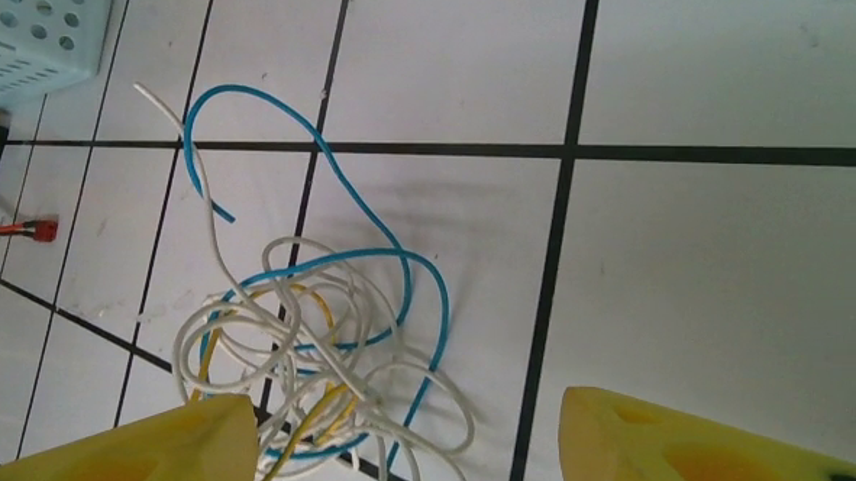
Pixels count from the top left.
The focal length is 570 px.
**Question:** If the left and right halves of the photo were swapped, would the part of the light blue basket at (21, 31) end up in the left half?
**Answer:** no

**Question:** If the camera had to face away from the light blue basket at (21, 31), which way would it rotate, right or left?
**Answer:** right

